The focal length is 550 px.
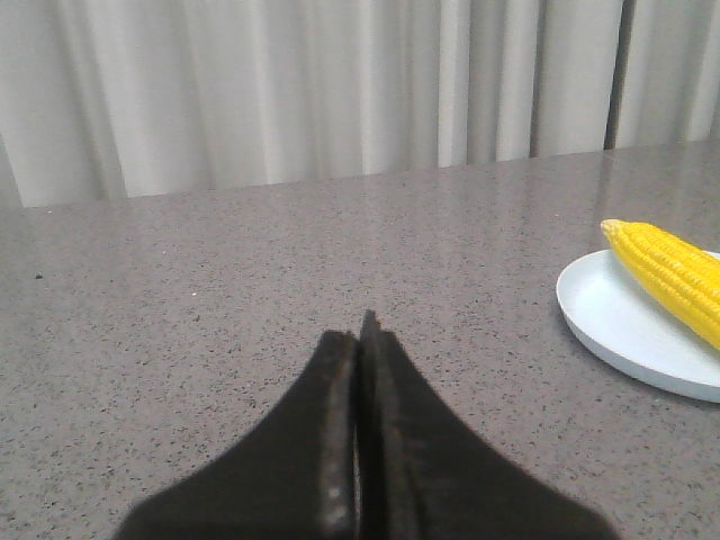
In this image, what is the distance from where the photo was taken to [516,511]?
0.200ft

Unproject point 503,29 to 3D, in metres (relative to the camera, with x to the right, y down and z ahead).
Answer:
(0.185, -0.280, 0.723)

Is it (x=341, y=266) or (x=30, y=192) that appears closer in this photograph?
(x=341, y=266)

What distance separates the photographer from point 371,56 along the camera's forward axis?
69.2cm

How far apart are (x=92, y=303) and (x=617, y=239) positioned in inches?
17.56

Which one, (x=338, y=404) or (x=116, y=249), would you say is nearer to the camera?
(x=338, y=404)

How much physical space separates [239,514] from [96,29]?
2.314 feet

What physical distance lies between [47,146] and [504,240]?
0.56 meters

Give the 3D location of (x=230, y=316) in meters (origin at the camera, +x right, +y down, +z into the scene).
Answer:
(-0.106, 0.058, 0.448)

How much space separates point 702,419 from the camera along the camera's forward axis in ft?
1.05

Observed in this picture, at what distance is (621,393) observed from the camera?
0.34 metres

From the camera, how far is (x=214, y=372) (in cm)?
38.5

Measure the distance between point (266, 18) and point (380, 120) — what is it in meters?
0.19

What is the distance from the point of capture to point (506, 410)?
33.6 cm

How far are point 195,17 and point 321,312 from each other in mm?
430

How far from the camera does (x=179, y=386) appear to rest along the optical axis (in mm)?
373

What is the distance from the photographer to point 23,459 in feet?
1.06

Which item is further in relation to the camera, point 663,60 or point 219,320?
point 663,60

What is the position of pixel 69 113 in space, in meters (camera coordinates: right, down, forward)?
(-0.359, -0.163, 0.685)

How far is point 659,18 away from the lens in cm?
74.3

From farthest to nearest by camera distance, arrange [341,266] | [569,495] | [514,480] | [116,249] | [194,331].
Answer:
1. [116,249]
2. [341,266]
3. [194,331]
4. [569,495]
5. [514,480]

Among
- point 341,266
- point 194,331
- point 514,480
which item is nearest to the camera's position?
point 514,480

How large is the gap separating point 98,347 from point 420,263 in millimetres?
277
